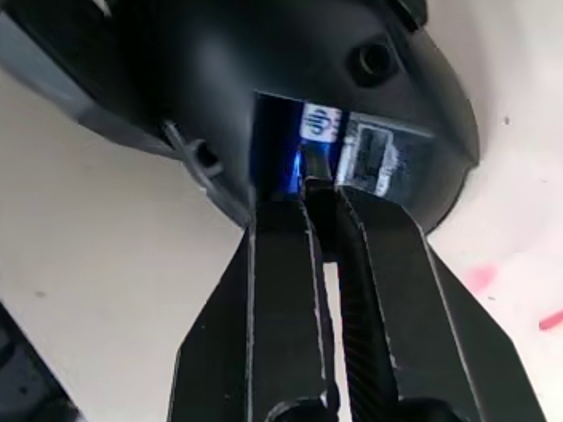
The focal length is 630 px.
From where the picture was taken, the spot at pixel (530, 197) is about 14 cm away.
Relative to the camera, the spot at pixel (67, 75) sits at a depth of 12 cm.
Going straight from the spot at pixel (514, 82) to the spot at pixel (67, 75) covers 9 cm.
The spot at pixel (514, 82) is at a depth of 13 cm.
